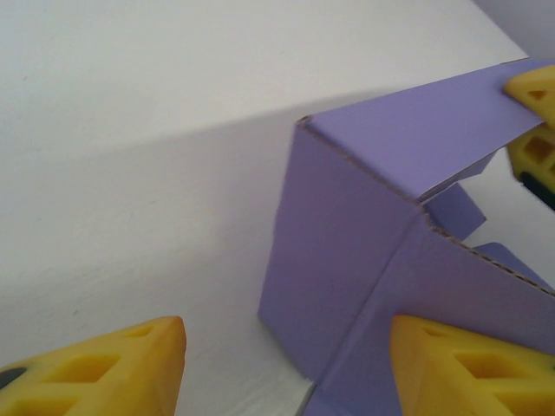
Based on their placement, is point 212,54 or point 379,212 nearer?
point 379,212

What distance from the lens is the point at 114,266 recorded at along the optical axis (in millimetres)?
148

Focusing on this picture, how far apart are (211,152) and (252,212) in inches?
1.74

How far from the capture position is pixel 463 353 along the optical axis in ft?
0.227

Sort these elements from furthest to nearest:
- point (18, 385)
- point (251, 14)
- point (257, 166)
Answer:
point (251, 14)
point (257, 166)
point (18, 385)

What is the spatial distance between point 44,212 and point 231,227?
0.085 m

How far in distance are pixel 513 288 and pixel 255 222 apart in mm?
135

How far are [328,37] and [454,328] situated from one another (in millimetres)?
317

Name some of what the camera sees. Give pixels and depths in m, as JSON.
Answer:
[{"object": "paper box", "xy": [347, 250], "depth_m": 0.095}]

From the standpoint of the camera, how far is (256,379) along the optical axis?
148 millimetres

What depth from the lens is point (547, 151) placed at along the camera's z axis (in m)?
0.132

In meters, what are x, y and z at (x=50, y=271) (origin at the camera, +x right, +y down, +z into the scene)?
(-0.091, 0.026, 0.137)

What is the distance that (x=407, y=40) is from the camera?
1.322ft

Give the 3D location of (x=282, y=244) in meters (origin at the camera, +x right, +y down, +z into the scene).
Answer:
(0.003, 0.013, 0.117)

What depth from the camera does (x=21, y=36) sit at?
0.613ft

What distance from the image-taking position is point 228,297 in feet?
0.531

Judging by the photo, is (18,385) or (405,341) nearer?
(18,385)

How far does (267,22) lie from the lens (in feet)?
0.982
